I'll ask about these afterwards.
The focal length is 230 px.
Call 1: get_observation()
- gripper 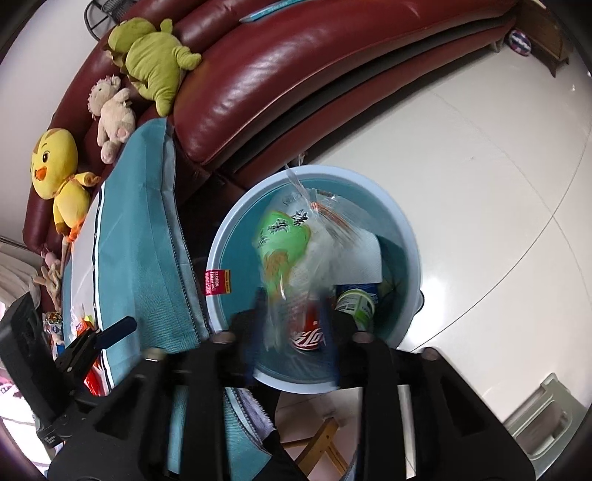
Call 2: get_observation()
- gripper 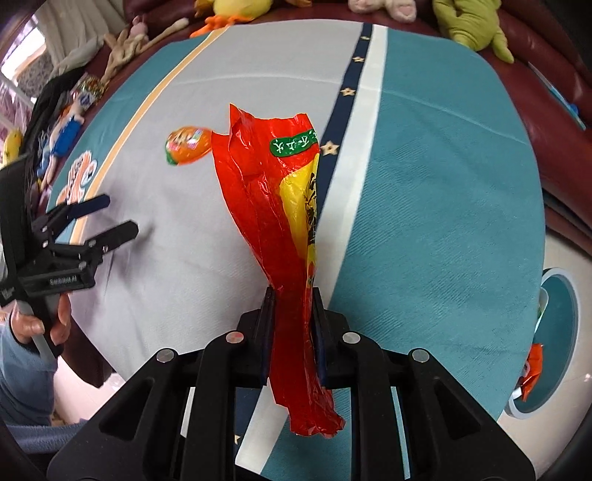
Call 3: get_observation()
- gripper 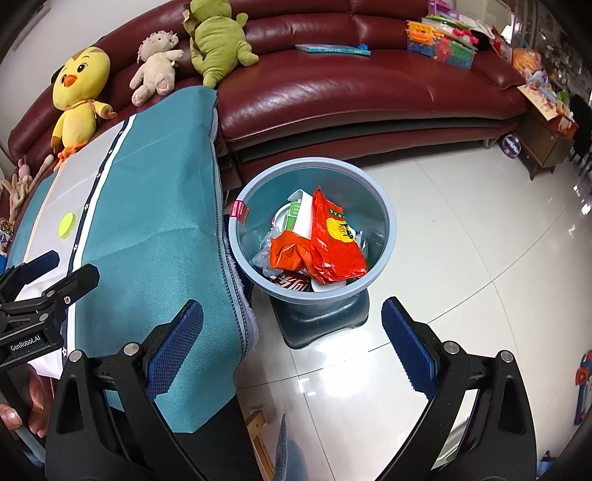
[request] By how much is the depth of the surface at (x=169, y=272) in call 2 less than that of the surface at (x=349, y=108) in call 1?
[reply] 0.365 meters.
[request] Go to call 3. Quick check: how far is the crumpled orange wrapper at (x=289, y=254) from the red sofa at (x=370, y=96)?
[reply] ~0.580 meters.
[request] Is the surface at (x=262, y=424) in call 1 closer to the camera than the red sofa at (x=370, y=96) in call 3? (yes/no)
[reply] Yes.
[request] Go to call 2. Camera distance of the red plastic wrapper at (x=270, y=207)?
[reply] ~0.103 meters.
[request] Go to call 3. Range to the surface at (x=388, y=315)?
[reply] ~0.097 meters.
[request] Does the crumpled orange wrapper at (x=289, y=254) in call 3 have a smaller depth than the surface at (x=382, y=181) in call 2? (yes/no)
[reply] No.
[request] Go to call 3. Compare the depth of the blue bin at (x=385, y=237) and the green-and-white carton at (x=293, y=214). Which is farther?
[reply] The green-and-white carton.
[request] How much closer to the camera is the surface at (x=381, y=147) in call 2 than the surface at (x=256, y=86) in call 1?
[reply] 0.219 meters.
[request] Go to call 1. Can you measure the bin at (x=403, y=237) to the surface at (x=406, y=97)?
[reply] ~0.796 meters.
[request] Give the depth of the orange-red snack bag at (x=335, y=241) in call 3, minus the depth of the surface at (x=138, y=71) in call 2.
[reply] -0.060 meters.
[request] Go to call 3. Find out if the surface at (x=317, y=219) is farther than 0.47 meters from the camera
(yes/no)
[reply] No.
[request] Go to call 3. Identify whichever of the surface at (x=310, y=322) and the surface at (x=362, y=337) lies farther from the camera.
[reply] The surface at (x=362, y=337).
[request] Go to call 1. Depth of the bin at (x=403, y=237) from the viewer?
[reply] ~0.177 meters.
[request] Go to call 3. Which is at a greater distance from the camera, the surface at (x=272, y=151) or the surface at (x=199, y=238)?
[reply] The surface at (x=272, y=151).
